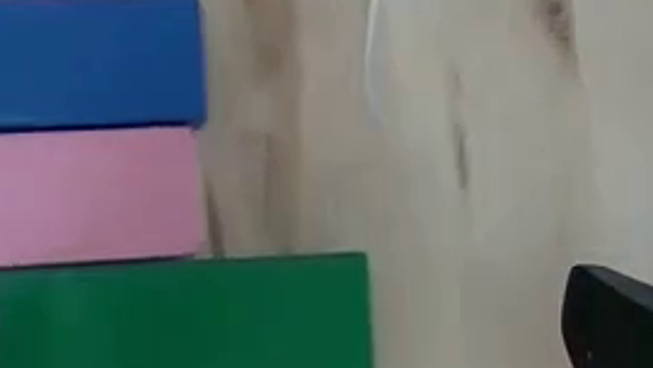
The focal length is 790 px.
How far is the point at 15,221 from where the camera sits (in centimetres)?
13.5

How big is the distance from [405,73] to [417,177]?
0.89 inches

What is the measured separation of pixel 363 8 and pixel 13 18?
7.4 centimetres

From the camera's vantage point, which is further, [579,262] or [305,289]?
[579,262]

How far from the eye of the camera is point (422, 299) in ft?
0.555

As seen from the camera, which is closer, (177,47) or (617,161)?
(177,47)

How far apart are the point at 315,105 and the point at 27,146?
2.38 inches

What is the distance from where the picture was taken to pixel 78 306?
13.6 centimetres

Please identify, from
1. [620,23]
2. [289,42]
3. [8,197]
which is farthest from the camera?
[620,23]

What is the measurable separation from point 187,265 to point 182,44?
0.041 metres

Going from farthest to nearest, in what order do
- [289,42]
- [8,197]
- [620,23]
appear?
[620,23] > [289,42] > [8,197]

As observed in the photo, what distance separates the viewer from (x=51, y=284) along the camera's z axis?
13.5 centimetres

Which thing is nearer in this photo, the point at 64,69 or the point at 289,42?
the point at 64,69

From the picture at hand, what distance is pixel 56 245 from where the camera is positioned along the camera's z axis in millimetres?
136

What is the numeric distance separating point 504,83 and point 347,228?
4.9 cm

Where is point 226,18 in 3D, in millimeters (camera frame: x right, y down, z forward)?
(-21, -35, 164)

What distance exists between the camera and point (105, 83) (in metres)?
0.142

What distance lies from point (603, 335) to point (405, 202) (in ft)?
0.231

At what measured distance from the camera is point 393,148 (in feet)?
0.561

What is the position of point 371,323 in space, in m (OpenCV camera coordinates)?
(0.009, 0.029, 0.165)

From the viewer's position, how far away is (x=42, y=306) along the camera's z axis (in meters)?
0.134

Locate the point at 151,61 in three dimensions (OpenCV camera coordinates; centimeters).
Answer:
(-3.3, -2.3, 14.5)

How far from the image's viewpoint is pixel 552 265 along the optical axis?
0.585 ft
